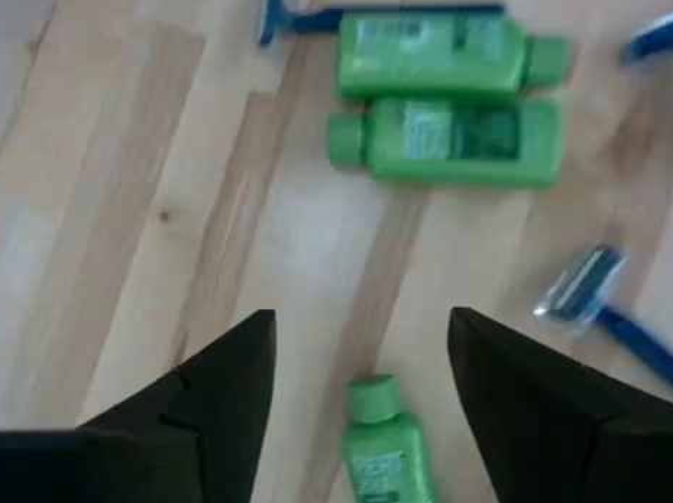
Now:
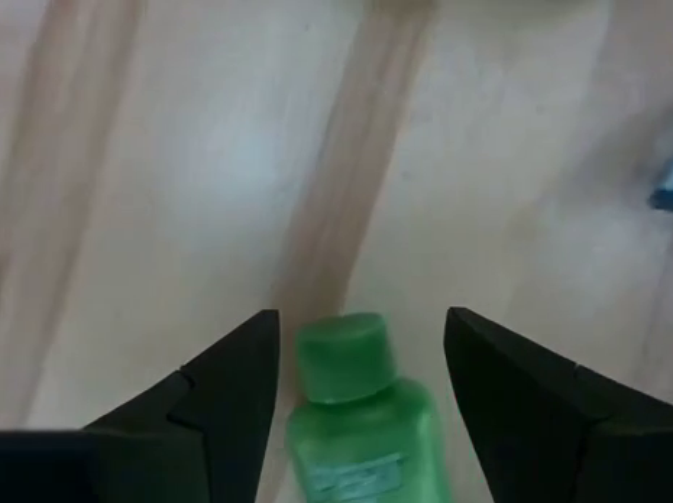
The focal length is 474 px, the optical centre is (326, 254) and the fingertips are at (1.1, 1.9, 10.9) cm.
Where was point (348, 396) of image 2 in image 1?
[375, 419]
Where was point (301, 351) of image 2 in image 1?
[349, 395]
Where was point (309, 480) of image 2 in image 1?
[352, 464]
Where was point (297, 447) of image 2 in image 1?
[347, 448]
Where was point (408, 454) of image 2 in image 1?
[407, 451]
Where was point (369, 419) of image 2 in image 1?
[386, 432]
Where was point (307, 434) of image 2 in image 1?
[352, 439]
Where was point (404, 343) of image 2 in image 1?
[407, 391]
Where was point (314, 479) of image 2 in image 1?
[356, 463]
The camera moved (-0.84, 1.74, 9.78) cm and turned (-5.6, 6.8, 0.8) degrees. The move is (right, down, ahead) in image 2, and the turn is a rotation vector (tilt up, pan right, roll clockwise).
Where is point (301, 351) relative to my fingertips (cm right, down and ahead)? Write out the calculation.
In image 1: (349, 395)
Lens distortion: small
With the camera's turn undone = (349, 395) rotated by (5.6, -6.8, -0.8) degrees = (294, 346)
Parallax in x = 294 - 301 = -7 px, too small to triangulate
Depth by eye: about 11.5 cm
Right of the camera = (x - centre x) * depth / focal length = (301 - 326) * 11.5 / 474 = -0.6 cm
Down from the camera = (y - centre y) * depth / focal length = (351 - 254) * 11.5 / 474 = 2.4 cm
Offset = (right, down, depth) - fingertips = (-0.6, 2.4, 11.5) - (1.1, 1.9, 10.9) = (-1.7, 0.5, 0.6) cm
Between the fingers? yes
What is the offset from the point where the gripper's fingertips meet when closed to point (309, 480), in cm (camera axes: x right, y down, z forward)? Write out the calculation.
In image 1: (352, 464)
Lens distortion: small
With the camera's turn undone = (352, 464) rotated by (5.6, -6.8, -0.8) degrees = (298, 411)
Parallax in y = 411 - 480 = -69 px
Pixels from centre = 411 - 254 = 157 px
Depth = (focal length * move down - pixels from centre * move ahead) / parallax = (474 * 1.74 - 157 * 9.78) / (-69) = (824.76 - 1535.46) / (-69) = -710.7 / (-69) = 10.3 cm
Right of the camera = (x - centre x) * depth / focal length = (309 - 326) * 10.3 / 474 = -0.4 cm
Down from the camera = (y - centre y) * depth / focal length = (480 - 254) * 10.3 / 474 = 4.9 cm
Offset = (right, down, depth) - fingertips = (-0.4, 4.9, 10.3) - (1.1, 1.9, 10.9) = (-1.5, 3.0, -0.6) cm
Between the fingers? no
